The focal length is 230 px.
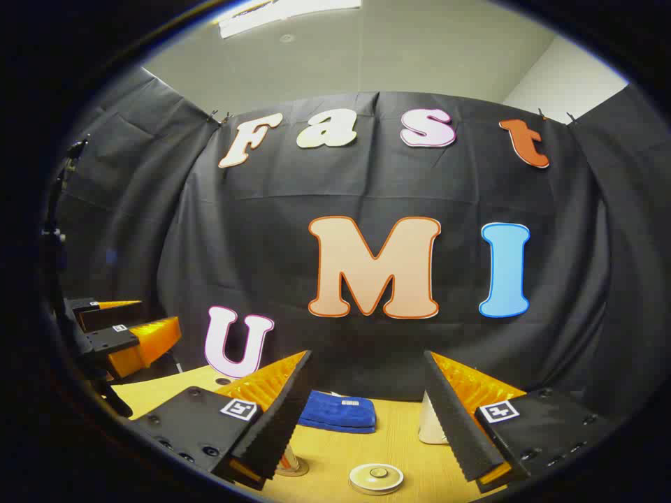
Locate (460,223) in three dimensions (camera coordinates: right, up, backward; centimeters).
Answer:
(35.6, 9.7, -57.1)

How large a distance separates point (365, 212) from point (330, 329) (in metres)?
0.417

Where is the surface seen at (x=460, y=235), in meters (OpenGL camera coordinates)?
(0.353, 0.056, -0.564)

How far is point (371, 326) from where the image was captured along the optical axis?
24.02 inches

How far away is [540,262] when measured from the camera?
1.494 feet

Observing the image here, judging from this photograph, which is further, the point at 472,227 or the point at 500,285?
the point at 472,227

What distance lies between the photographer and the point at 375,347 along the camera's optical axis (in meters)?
0.599

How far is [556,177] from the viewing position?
474 mm

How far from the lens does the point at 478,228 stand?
1.805 feet

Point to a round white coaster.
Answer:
(376,478)

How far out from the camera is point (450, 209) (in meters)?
0.587

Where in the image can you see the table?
[409, 448]

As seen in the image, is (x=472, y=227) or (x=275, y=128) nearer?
(x=472, y=227)

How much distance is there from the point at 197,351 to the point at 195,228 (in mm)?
584

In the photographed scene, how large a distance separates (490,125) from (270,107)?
114.6cm

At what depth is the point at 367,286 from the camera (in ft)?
2.023

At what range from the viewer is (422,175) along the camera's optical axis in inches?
25.41

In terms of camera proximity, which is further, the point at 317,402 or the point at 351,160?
the point at 351,160

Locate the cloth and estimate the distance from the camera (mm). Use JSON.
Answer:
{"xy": [340, 412], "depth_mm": 450}

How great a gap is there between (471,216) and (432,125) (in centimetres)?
49.2
